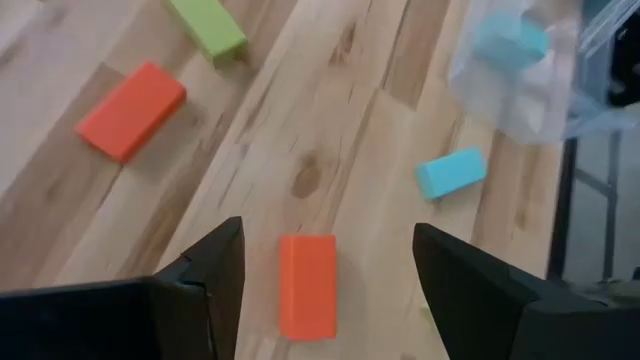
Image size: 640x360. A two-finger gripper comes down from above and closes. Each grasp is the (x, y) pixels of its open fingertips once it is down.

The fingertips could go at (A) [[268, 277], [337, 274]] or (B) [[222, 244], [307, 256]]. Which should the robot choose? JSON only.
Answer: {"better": "A", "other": "finger_hits_object"}

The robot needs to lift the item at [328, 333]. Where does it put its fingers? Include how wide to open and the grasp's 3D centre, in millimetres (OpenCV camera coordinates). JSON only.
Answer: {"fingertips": [[263, 285], [341, 283]], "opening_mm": 53, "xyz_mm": [-12, 67, 214]}

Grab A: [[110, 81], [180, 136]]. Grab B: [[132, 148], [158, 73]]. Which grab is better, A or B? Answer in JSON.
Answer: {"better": "A", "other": "finger_hits_object"}

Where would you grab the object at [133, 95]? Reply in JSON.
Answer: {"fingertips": [[100, 91], [173, 141]]}

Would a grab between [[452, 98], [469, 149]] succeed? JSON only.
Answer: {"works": false, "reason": "finger_hits_object"}

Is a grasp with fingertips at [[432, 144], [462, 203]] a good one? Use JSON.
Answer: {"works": true}

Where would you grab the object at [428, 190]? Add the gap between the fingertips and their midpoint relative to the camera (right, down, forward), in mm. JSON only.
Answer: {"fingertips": [[436, 147], [458, 201]], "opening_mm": 50, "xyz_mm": [107, -7, 277]}

